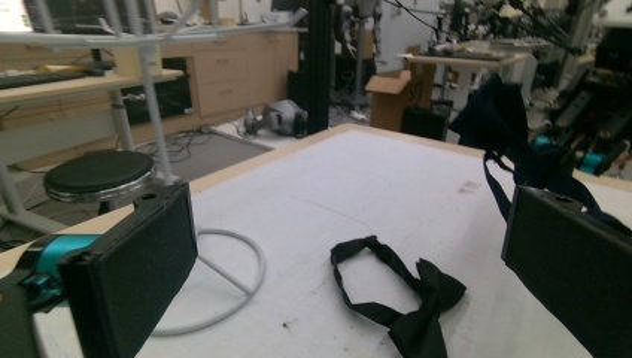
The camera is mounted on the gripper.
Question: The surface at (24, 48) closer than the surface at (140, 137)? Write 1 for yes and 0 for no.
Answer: 1

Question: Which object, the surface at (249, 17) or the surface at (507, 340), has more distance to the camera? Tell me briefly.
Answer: The more distant is the surface at (249, 17).

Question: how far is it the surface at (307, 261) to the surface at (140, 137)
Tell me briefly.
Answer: I get 2.60 m.

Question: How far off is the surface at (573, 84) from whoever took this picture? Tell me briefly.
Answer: 0.28 m, roughly.

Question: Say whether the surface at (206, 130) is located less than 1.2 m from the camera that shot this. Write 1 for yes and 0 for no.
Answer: 0

